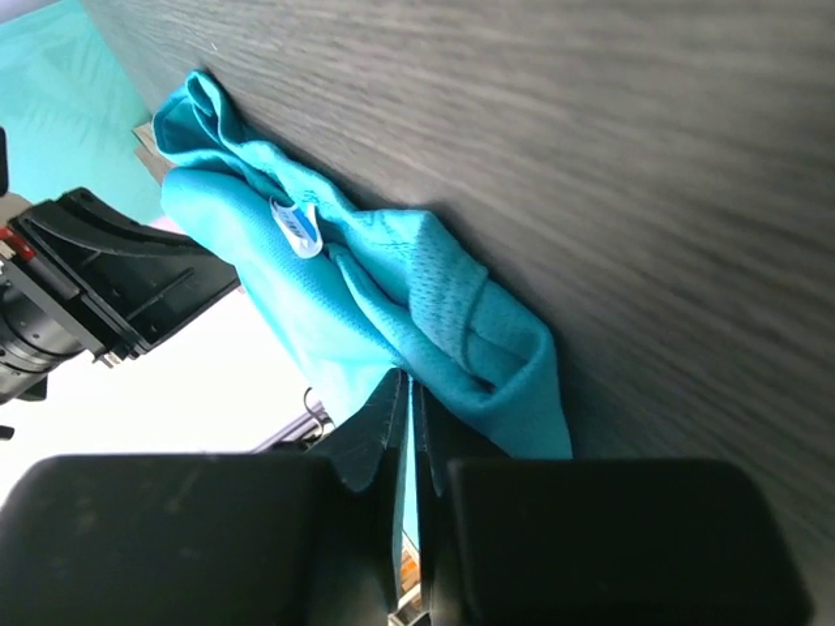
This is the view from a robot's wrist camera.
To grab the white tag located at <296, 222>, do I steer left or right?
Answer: Left
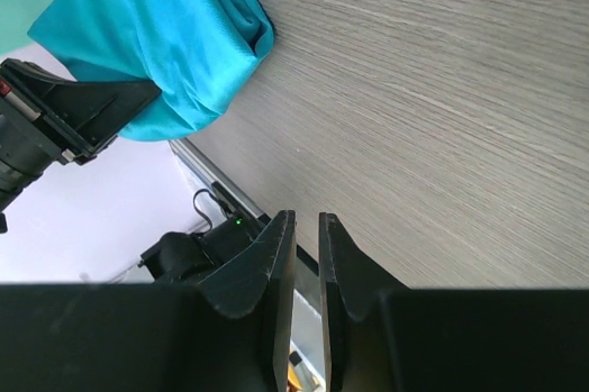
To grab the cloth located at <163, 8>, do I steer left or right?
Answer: Left
